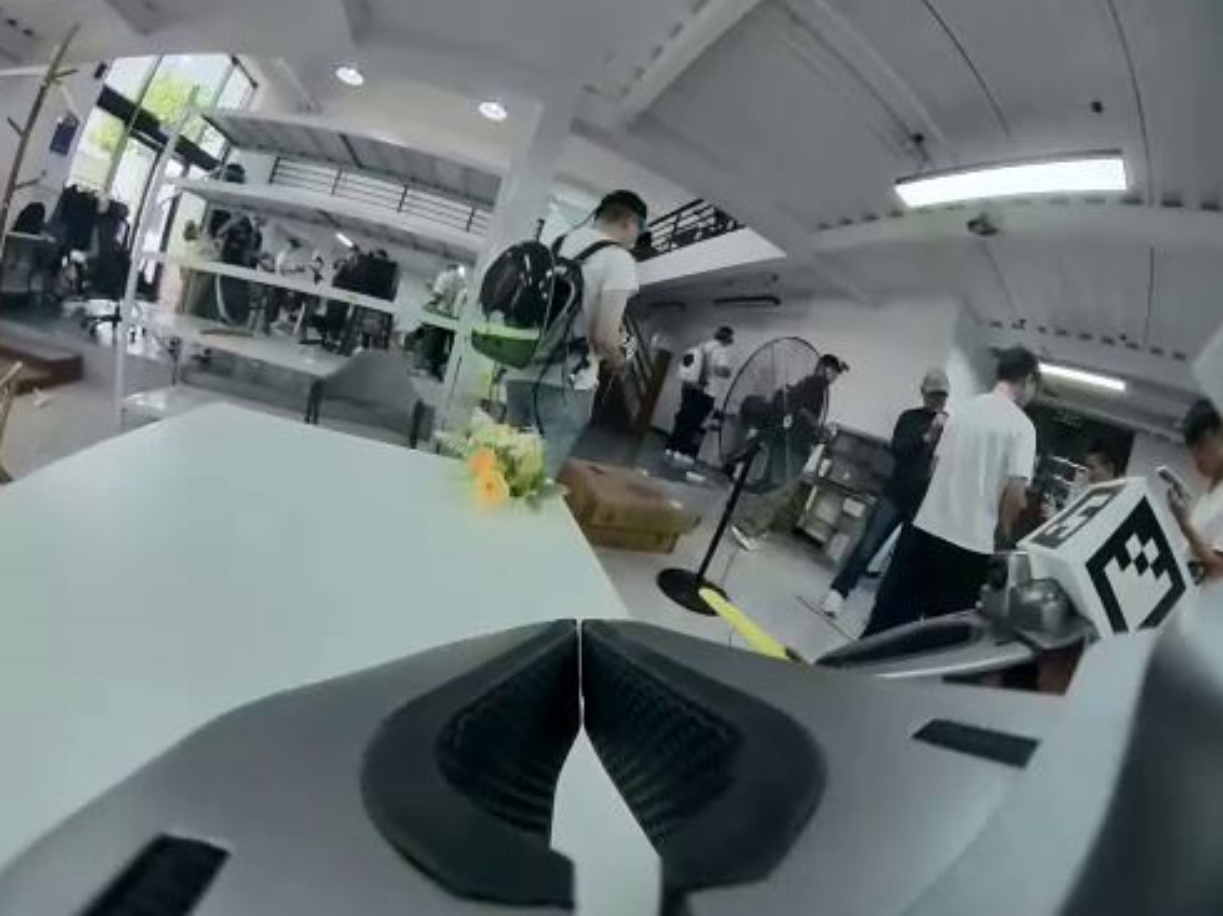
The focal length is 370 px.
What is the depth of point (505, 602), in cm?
31.1
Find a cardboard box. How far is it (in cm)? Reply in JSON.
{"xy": [622, 500], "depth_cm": 217.9}
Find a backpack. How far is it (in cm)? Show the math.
Pixel: (532, 288)
Edges: (524, 366), (550, 249)
Size in the image = sqrt((550 - 524)^2 + (366 - 249)^2) = 120 px
True size: about 38.9 cm
Depth = focal length * true size / size in the image = 370 * 38.9 / 120 = 119.9 cm
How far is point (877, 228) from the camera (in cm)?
230.1
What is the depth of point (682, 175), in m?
2.43
